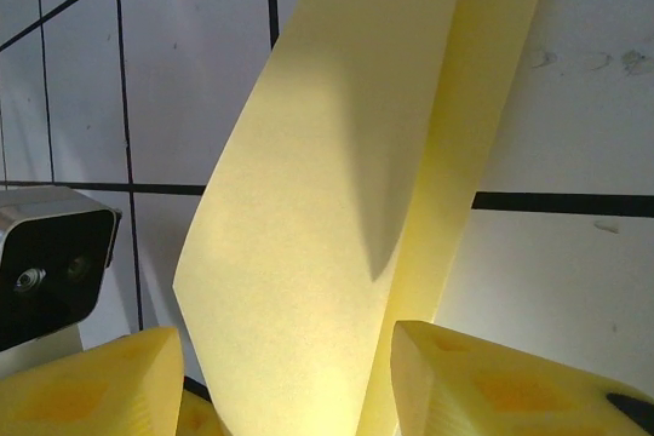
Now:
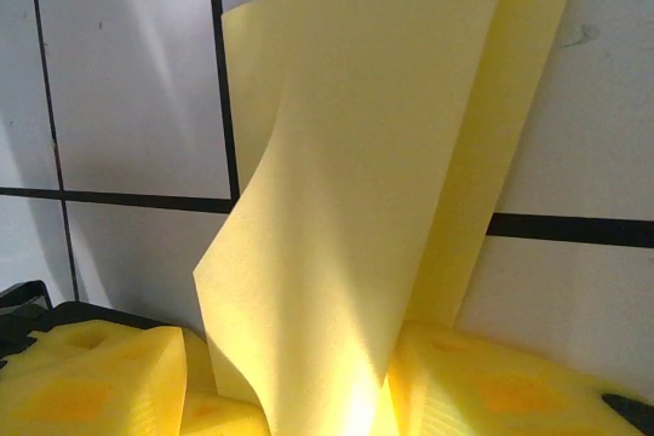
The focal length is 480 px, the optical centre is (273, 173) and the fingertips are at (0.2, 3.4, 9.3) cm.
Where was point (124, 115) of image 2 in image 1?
[191, 120]
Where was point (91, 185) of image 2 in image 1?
[158, 179]
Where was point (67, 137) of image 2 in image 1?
[138, 138]
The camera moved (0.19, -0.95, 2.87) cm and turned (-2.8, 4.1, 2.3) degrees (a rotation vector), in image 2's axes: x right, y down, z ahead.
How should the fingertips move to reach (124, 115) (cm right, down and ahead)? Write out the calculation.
Match in image 1: (191, 120)
Lens distortion: small
Without the rotation = (191, 120) rotated by (2.8, -4.1, -2.3) degrees = (152, 99)
Disparity in x = 152 - 124 = 28 px
Pixels from centre = 152 - 273 = -121 px
Depth = (focal length * move right - pixels from centre * move ahead) / disparity = (480 * 0.19 - (-121) * 2.87) / 28 = (91.2 - (-347.27)) / 28 = 438.47 / 28 = 15.7 cm
Right of the camera = (x - centre x) * depth / focal length = (124 - 273) * 15.7 / 480 = -4.9 cm
Down from the camera = (y - centre y) * depth / focal length = (115 - 173) * 15.7 / 480 = -1.9 cm
Offset = (right, down, depth) - fingertips = (-4.9, -1.9, 15.7) - (0.2, 3.4, 9.3) = (-5.1, -5.3, 6.4) cm
Between the fingers? no
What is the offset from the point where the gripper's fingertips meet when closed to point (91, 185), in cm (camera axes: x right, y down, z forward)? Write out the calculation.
Match in image 1: (158, 179)
Lens distortion: small
Without the rotation = (158, 179) rotated by (2.8, -4.1, -2.3) degrees = (121, 161)
Disparity in x = 121 - 91 = 30 px
Pixels from centre = 121 - 273 = -152 px
Depth = (focal length * move right - pixels from centre * move ahead) / disparity = (480 * 0.19 - (-152) * 2.87) / 30 = (91.2 - (-436.24)) / 30 = 527.44 / 30 = 17.6 cm
Right of the camera = (x - centre x) * depth / focal length = (91 - 273) * 17.6 / 480 = -6.7 cm
Down from the camera = (y - centre y) * depth / focal length = (185 - 173) * 17.6 / 480 = 0.4 cm
Offset = (right, down, depth) - fingertips = (-6.7, 0.4, 17.6) - (0.2, 3.4, 9.3) = (-6.9, -3.0, 8.3) cm
Between the fingers? no
